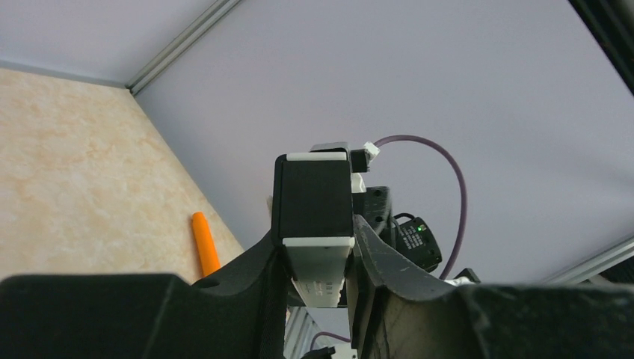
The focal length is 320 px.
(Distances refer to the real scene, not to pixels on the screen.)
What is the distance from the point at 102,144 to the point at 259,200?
0.380 meters

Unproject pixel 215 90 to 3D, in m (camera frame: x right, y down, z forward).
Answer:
(-0.279, -0.234, 0.842)

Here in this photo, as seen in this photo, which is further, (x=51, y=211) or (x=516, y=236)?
(x=516, y=236)

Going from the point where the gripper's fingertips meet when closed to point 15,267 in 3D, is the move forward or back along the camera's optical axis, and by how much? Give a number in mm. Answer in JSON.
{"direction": "forward", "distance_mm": 231}

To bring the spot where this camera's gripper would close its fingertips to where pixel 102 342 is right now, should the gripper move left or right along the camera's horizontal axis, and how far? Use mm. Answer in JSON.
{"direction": "left", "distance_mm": 20}

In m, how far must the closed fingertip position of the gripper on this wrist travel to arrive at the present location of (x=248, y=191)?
0.747

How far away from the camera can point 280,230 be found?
89mm

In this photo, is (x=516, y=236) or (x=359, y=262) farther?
(x=516, y=236)

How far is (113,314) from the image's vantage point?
3.0 cm

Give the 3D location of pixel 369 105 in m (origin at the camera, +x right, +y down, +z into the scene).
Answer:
(0.117, -0.182, 0.797)

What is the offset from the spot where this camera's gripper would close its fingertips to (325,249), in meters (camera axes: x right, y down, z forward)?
(0.001, 0.000, -0.059)

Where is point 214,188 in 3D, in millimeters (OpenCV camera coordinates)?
(-295, 23, 880)

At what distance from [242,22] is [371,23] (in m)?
0.322

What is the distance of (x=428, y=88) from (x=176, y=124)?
2.156 ft

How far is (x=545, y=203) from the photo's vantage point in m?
0.774

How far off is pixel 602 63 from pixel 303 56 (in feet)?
2.233

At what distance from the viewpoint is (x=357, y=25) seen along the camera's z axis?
2.539ft

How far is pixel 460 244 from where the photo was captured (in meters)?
0.808

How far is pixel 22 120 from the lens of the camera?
50.4 cm

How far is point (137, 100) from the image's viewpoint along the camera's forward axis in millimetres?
872

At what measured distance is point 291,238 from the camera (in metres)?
0.088

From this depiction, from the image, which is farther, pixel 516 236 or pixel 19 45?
pixel 516 236

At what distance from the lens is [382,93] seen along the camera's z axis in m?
0.789

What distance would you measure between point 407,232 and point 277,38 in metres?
0.642

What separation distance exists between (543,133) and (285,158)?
0.849 meters

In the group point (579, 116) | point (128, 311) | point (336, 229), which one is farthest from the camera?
point (579, 116)

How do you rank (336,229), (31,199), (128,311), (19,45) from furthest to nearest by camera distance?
(19,45) → (31,199) → (336,229) → (128,311)
